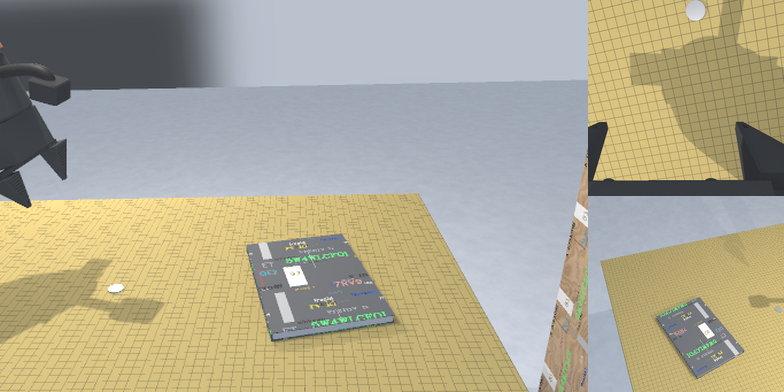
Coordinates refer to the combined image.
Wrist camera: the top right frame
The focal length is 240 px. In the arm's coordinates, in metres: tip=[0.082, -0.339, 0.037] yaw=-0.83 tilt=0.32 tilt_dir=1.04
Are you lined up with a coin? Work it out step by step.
Coin: at (695, 10)
Where the gripper would land: (692, 82)
Error right in the picture: about 0.002 m
Error up in the picture: about 0.074 m
Picture right, in the arm's axes = (cos(yaw), sin(yaw)) = (cos(-0.83), sin(-0.83)) = (0.675, -0.738)
Picture up, in the arm's axes = (-sin(yaw), cos(yaw)) = (0.738, 0.675)
Move = error right * picture right + error up * picture up = 0.002 * (0.675, -0.738) + 0.074 * (0.738, 0.675) = (0.056, 0.048) m
Target = tip + move = (0.082, -0.339) + (0.056, 0.048) = (0.138, -0.291) m
Length of the move = sqrt(0.056^2 + 0.048^2) = 0.074 m
Lined up (within 0.02 m)? 0.074 >= 0.02, so no
